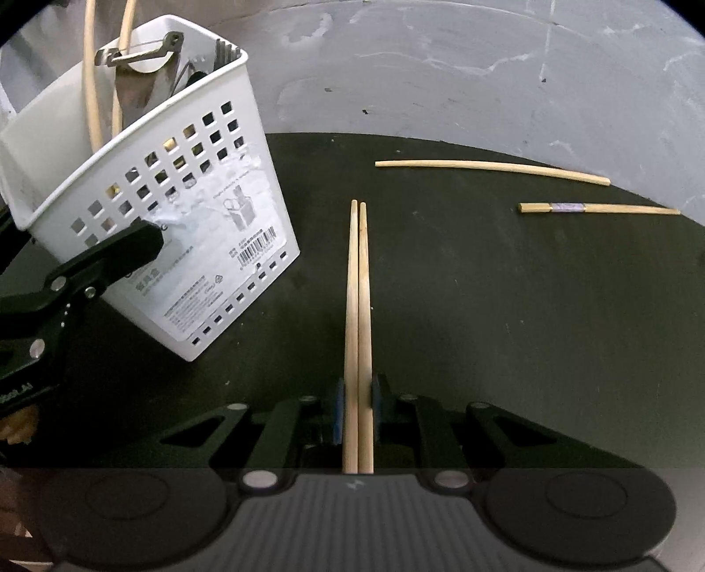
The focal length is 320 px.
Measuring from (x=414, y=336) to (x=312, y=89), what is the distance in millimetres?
250

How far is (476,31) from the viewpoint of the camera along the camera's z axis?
0.184 meters

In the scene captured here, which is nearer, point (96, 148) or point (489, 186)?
point (96, 148)

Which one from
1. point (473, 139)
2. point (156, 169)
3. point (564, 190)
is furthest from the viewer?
point (473, 139)

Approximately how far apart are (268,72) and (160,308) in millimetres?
252

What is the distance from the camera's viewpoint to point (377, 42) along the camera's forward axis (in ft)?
0.707

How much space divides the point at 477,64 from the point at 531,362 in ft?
0.778

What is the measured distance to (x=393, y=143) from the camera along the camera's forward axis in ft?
0.967

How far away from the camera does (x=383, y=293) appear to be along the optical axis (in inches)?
8.32

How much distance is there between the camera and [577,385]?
6.58 inches

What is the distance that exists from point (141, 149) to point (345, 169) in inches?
7.98

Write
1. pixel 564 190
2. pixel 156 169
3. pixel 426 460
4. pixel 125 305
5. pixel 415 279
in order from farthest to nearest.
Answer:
pixel 564 190 > pixel 415 279 > pixel 125 305 > pixel 156 169 > pixel 426 460

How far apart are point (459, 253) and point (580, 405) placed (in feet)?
0.432

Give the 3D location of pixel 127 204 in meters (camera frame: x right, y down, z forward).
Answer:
(-0.097, -0.040, 0.108)

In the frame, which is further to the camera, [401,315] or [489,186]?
[489,186]

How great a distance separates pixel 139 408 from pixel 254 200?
162 millimetres

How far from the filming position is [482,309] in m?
0.199

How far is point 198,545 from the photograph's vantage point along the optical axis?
3.6 cm

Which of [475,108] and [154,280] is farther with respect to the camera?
[475,108]

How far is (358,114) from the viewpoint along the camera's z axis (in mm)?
287

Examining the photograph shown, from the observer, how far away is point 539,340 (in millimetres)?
184

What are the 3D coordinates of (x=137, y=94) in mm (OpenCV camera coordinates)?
(-101, -93, 101)

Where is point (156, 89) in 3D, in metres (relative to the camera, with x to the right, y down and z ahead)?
(-0.084, -0.088, 0.096)
